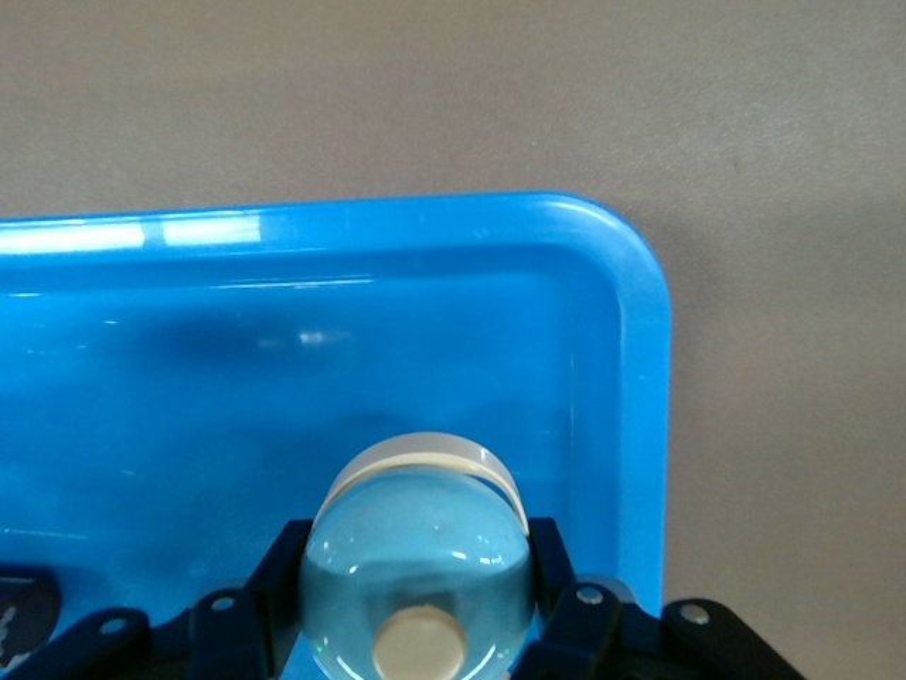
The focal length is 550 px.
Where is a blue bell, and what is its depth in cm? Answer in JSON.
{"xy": [418, 568], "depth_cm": 11.5}
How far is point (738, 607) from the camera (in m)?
0.201
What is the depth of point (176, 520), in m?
0.207
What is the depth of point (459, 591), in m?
0.115
